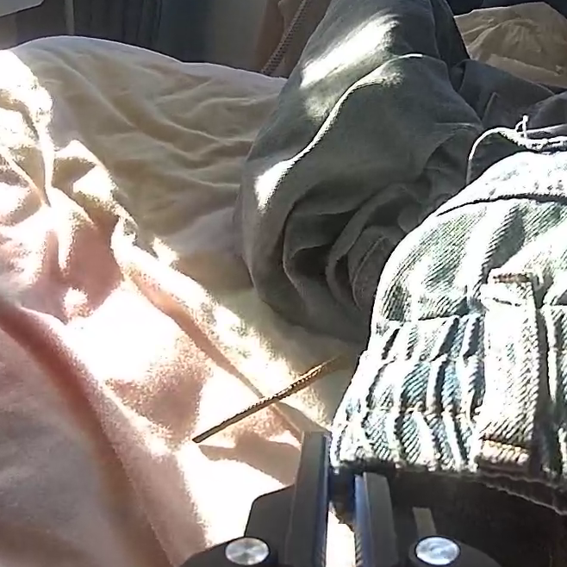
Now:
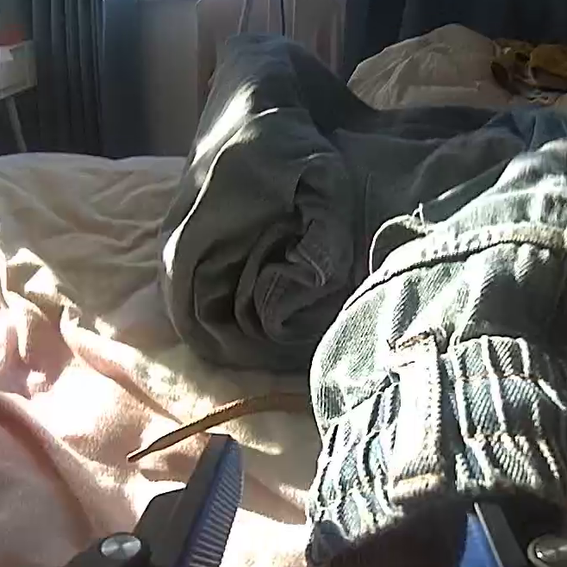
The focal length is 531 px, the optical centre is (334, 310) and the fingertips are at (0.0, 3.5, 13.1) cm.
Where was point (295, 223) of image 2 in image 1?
[421, 190]
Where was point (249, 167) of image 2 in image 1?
[383, 115]
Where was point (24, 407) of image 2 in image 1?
[60, 334]
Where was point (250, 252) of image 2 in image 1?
[359, 207]
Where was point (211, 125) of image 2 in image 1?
[326, 50]
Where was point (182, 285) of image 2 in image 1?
[272, 225]
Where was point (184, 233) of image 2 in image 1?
[293, 168]
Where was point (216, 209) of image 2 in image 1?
[335, 151]
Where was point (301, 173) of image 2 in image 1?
[443, 140]
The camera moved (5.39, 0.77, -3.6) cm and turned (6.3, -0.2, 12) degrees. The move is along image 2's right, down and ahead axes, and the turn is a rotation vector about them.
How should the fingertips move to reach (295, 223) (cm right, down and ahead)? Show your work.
Match in image 1: (421, 190)
Lens distortion: small
Corrected for the turn = (421, 190) rotated by (-6.3, 0.2, -12) degrees = (401, 234)
Shift in x = 401 - 295 = 106 px
Pixels from centre = 401 - 334 = 67 px
Depth = (focal length * move right - pixels from centre * move ahead) / shift = (531 * 5.39 - 67 * (-3.6)) / 106 = (2862.09 - (-241.2)) / 106 = 3103.29 / 106 = 29.3 cm
Right of the camera = (x - centre x) * depth / focal length = (295 - 334) * 29.3 / 531 = -2.2 cm
Down from the camera = (y - centre y) * depth / focal length = (223 - 310) * 29.3 / 531 = -4.8 cm
From the fingertips = (right, down, depth) - fingertips = (-2.2, -4.8, 29.3) - (0.0, 3.5, 13.1) = (-2.2, -8.3, 16.2) cm
Would the fingertips close on that exact spot? no
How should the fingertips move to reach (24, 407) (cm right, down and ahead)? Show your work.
Match in image 1: (60, 334)
Lens distortion: too large to triangulate
Depth by eye: about 25.3 cm
Right of the camera: about -17.1 cm
Down from the camera: about 5.3 cm
From the fingertips = (right, down, depth) - fingertips = (-17.1, 5.3, 25.3) - (0.0, 3.5, 13.1) = (-17.1, 1.8, 12.2) cm
Would the fingertips close on that exact spot? no
